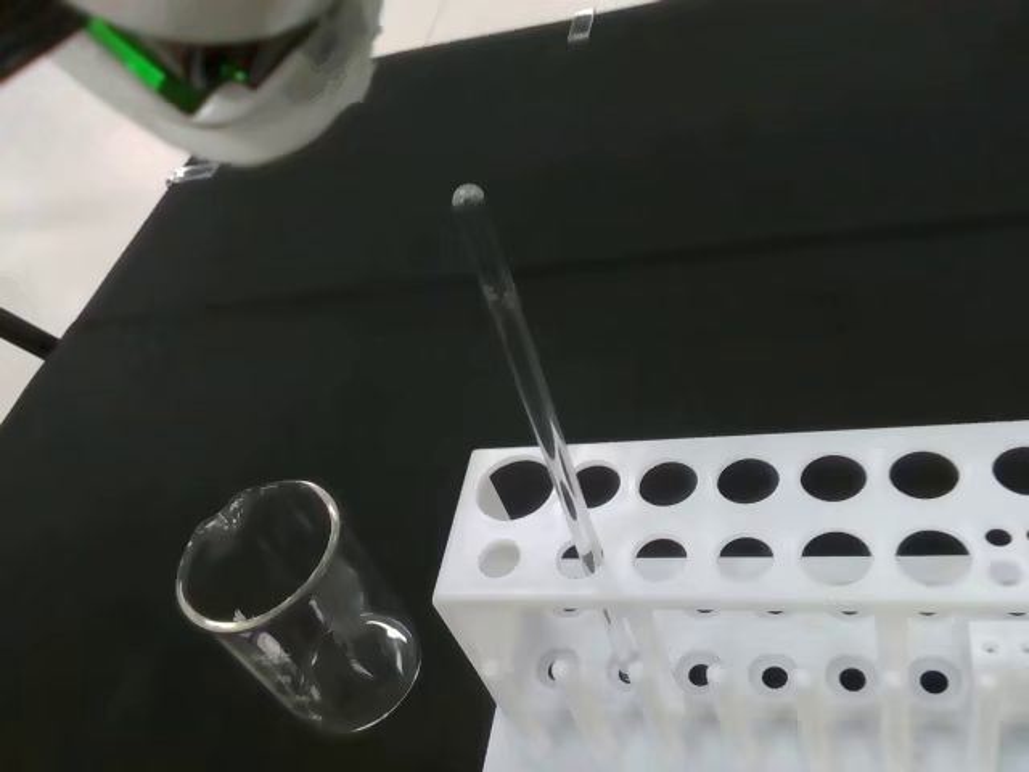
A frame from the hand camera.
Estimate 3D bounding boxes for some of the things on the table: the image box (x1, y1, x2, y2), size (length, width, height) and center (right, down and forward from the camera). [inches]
glass beaker: [177, 481, 421, 733], [2.6, 2.6, 3.8], [-3.4, 3.8, 16.3] in

